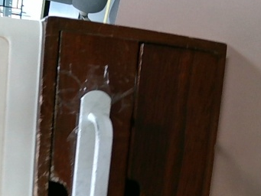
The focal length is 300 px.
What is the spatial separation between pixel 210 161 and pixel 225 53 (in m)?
0.130

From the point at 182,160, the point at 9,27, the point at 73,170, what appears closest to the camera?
the point at 9,27

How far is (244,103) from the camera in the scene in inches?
12.93

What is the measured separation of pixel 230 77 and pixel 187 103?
0.061 m

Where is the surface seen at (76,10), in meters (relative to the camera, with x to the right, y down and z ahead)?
(-0.327, -0.533, 1.783)

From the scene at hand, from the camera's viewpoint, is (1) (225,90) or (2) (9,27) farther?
(1) (225,90)

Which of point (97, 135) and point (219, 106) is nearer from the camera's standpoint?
point (97, 135)

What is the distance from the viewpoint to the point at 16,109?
0.865ft

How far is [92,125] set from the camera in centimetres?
27.9

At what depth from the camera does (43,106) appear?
0.265 meters

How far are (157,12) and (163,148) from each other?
252 mm

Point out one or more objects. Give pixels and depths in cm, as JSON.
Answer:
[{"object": "white bar handle", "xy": [92, 183], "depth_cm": 26.7}]

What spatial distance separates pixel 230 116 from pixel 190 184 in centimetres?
9.2

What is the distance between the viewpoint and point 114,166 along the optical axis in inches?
12.03

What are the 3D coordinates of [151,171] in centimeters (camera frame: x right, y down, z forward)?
(2.2, 8.1, 32.7)

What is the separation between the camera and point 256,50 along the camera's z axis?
12.40 inches

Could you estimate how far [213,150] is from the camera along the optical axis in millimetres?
364

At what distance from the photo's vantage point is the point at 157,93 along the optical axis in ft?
1.031
